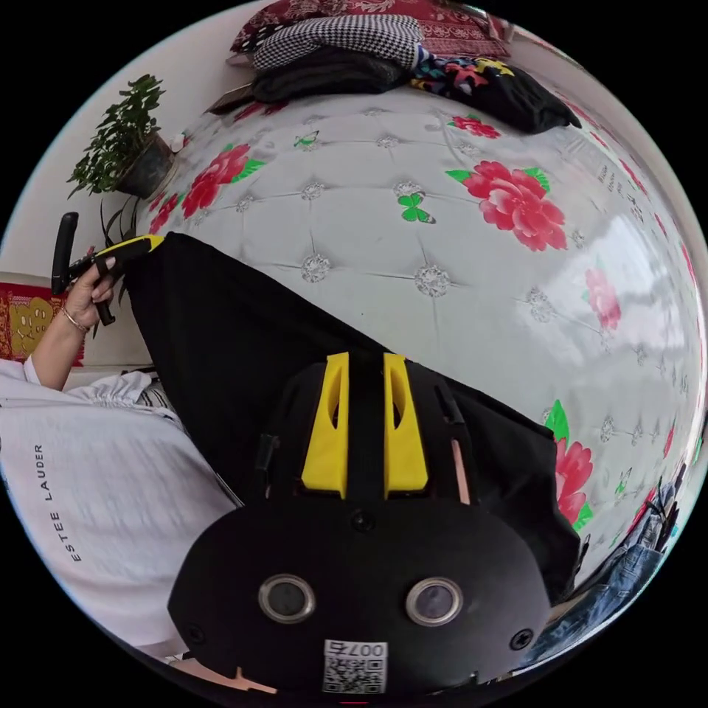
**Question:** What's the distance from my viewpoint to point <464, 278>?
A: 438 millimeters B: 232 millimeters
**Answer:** B

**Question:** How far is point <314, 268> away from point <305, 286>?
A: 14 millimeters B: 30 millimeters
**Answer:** B

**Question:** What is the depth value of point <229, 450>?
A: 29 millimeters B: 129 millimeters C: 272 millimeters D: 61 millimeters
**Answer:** C

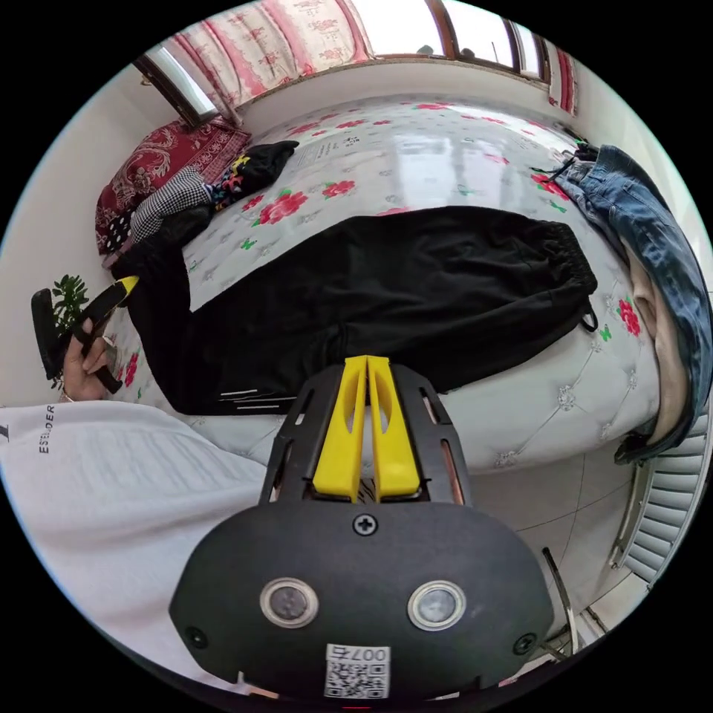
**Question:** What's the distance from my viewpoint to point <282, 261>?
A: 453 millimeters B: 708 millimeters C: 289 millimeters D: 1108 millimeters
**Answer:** A

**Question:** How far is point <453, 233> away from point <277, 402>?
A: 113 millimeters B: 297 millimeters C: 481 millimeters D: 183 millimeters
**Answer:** C

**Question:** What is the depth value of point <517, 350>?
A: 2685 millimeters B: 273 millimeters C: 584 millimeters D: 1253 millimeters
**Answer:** B

